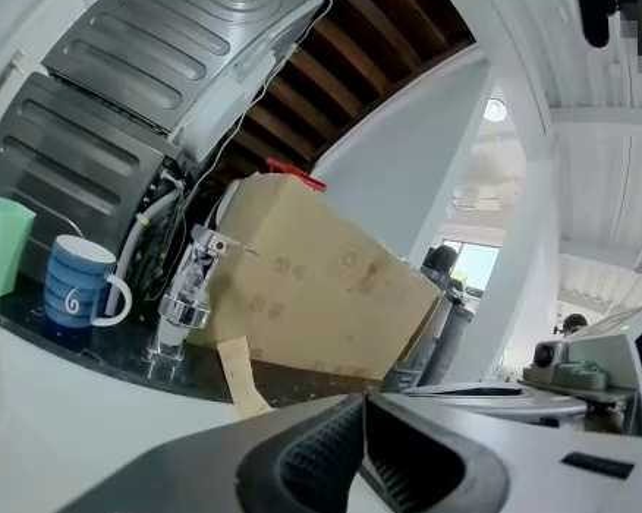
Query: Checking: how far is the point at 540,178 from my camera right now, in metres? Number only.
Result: 1.147
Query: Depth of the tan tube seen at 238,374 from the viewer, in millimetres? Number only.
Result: 273
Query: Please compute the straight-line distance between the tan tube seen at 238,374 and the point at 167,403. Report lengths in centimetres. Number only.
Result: 9.9
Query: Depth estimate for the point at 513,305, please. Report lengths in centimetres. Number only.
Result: 100.0
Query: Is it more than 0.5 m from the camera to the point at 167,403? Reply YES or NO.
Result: NO.
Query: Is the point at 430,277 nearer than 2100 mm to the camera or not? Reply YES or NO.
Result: YES.
